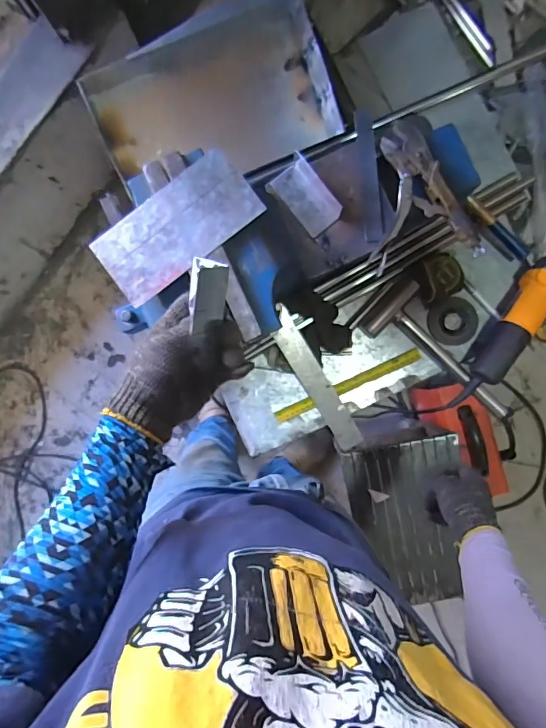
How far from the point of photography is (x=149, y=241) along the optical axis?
0.559 m

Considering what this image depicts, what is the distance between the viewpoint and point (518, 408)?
4.377ft

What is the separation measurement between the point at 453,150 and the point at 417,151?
0.209 feet

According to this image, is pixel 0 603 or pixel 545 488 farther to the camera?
pixel 545 488

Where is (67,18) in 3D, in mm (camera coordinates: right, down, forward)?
(-421, -708, 915)

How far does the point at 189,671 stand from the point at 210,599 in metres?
0.070

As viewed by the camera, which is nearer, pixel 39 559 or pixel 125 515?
pixel 39 559

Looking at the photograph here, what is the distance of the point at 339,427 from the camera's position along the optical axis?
0.816 meters

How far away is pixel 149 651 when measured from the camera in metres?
0.260

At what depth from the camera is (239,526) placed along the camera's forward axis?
435 millimetres

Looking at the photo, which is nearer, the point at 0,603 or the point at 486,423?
the point at 0,603

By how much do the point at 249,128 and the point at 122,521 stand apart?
681 mm

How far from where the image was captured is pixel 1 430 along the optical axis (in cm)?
135.0

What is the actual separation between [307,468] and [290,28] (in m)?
1.024

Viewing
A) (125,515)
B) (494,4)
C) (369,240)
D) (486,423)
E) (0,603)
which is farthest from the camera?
(494,4)

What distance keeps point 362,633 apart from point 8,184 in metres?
1.148

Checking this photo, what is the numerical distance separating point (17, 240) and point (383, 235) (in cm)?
98.7

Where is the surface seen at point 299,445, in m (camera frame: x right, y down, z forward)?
(0.075, 0.234, 1.280)

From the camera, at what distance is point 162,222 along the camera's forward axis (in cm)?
55.7

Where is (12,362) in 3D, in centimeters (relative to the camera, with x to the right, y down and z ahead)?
(-78.2, -0.4, 133.8)

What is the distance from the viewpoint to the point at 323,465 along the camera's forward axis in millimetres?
1310

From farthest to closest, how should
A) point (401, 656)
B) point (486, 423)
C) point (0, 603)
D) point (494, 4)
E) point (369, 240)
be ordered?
point (494, 4) → point (486, 423) → point (369, 240) → point (0, 603) → point (401, 656)

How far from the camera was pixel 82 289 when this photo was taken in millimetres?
1355
